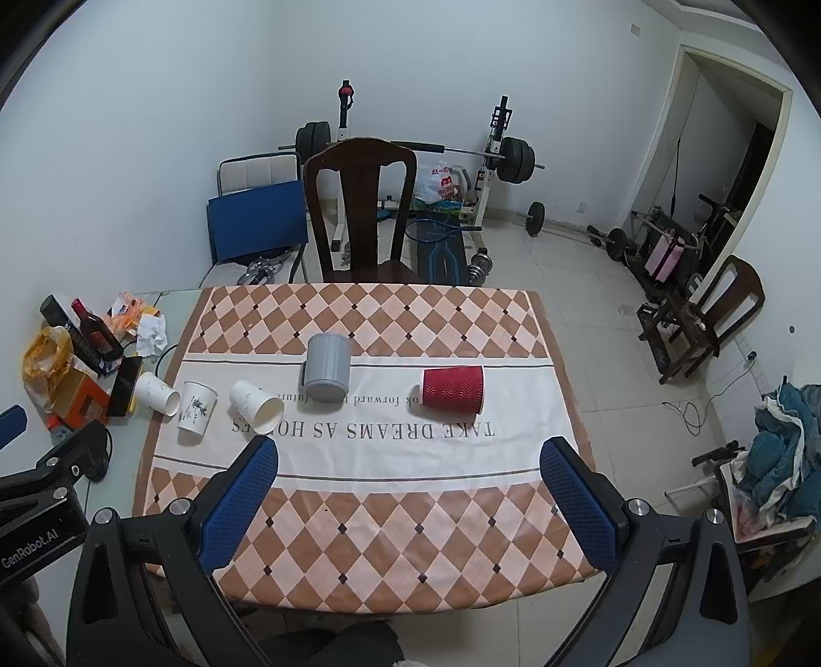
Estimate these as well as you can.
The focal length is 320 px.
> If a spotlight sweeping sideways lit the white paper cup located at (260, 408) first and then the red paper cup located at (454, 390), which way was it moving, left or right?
right
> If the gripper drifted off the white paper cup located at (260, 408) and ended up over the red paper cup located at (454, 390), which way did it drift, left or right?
right
